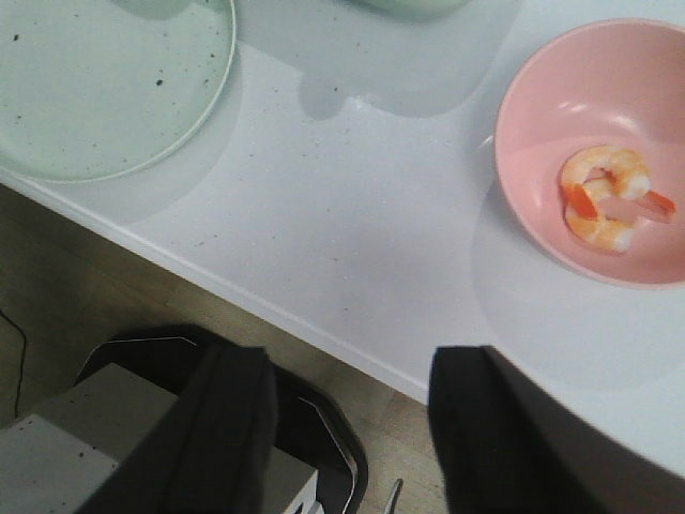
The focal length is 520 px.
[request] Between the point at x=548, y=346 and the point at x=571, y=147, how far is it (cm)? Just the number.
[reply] 11.2
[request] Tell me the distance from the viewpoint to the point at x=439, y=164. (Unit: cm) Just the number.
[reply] 30.9
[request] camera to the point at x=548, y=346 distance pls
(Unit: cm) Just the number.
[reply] 28.5
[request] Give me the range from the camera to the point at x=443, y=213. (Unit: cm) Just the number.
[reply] 30.3
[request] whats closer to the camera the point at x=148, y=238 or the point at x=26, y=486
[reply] point at x=148, y=238
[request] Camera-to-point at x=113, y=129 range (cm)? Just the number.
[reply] 31.7
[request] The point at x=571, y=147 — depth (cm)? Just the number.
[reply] 29.8
